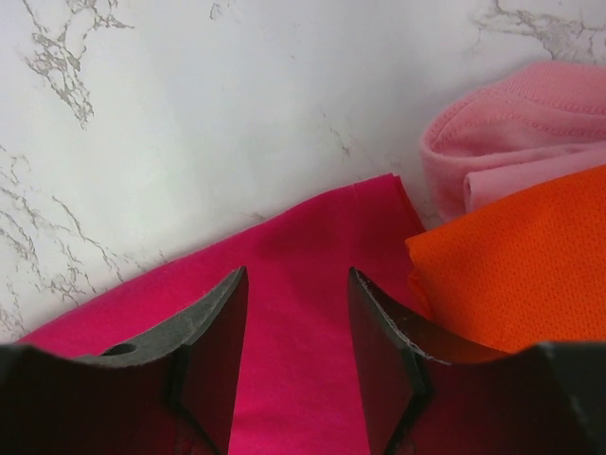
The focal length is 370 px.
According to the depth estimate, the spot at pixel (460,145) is 0.134 m from the camera.
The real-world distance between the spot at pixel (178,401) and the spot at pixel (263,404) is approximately 0.134 m.
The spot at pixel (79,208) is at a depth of 0.200 m.
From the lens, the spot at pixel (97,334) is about 0.207 m away.
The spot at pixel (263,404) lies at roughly 0.187 m from the camera.
